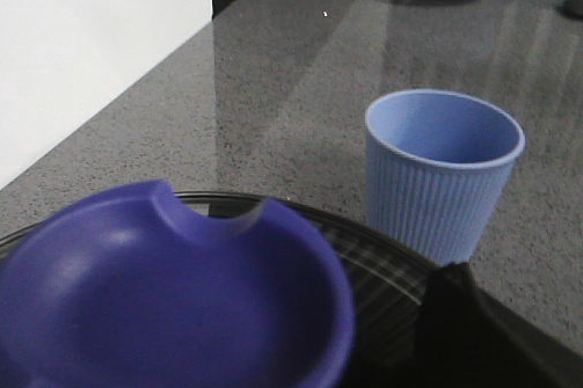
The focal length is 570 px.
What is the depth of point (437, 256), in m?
0.330
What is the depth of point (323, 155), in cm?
48.1
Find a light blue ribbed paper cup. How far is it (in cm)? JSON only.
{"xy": [444, 148], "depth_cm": 35.4}
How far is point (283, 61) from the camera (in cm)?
63.5
